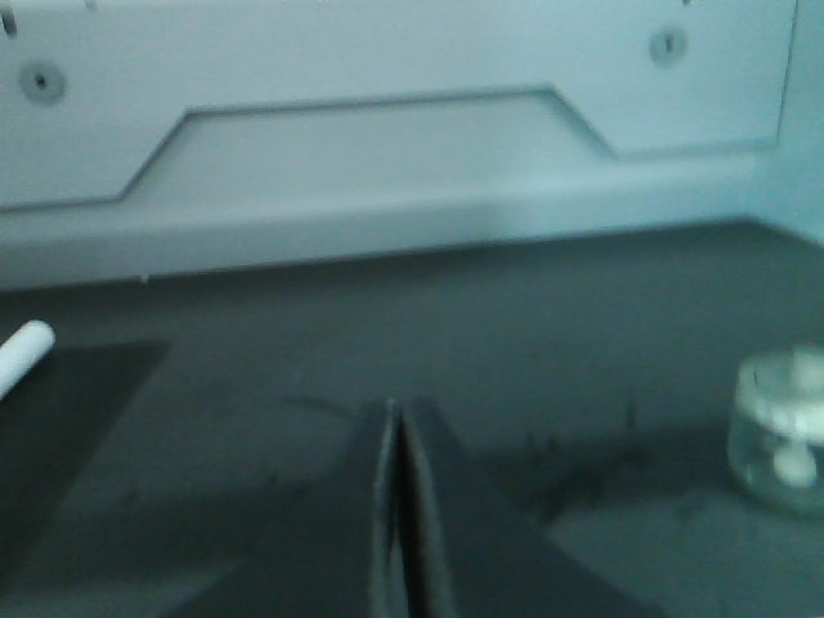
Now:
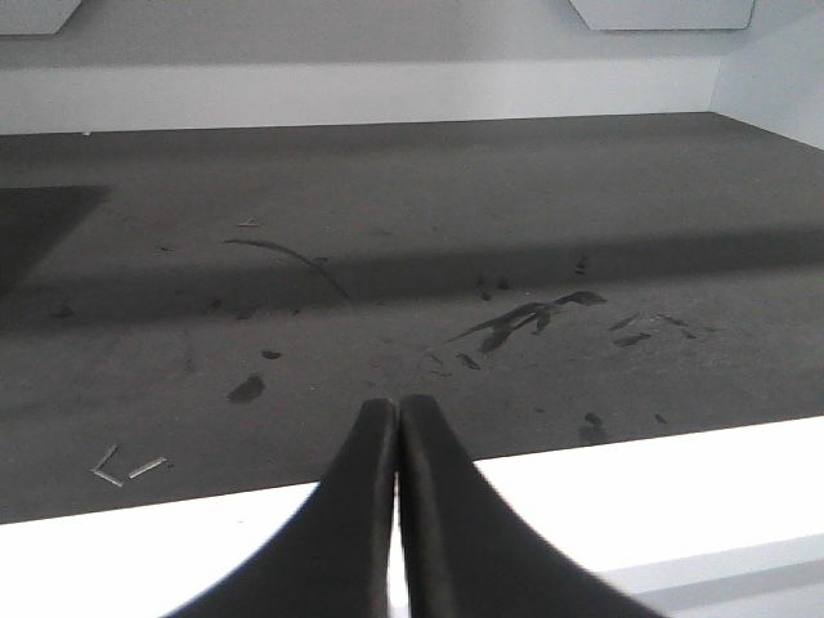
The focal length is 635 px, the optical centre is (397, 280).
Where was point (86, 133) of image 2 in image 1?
[147, 279]
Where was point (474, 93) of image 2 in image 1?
[509, 217]
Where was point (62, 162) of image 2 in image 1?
[125, 315]
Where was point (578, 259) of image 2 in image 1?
[627, 409]
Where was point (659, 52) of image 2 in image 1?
[689, 166]
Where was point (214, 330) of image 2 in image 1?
[272, 511]
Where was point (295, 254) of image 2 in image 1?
[346, 413]
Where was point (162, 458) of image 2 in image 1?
out of view
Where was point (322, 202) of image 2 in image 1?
[369, 349]
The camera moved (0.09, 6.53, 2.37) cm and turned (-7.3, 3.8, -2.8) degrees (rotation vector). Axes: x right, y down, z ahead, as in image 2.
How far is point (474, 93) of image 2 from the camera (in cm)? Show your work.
In image 1: (509, 217)
Lens distortion: small
With the camera's turn undone = (509, 217) rotated by (7.3, -3.8, 2.8) degrees = (473, 139)
Parallax in y = 139 - 93 = 46 px
Pixels from centre = 139 - 280 = -141 px
Depth = (focal length · move down - pixels from centre · move ahead) / parallax = (635 · 6.53 - (-141) · 2.37) / 46 = (4146.55 - (-334.17)) / 46 = 4480.72 / 46 = 97.4 cm
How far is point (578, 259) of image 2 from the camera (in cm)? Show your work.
In image 1: (627, 409)
Lens distortion: small
With the camera's turn undone = (627, 409) rotated by (7.3, -3.8, 2.8) degrees = (572, 334)
Parallax in y = 334 - 259 = 75 px
Pixels from centre = 334 - 280 = 54 px
Depth = (focal length · move down - pixels from centre · move ahead) / parallax = (635 · 6.53 - 54 · 2.37) / 75 = (4146.55 - 127.98) / 75 = 4018.57 / 75 = 53.6 cm
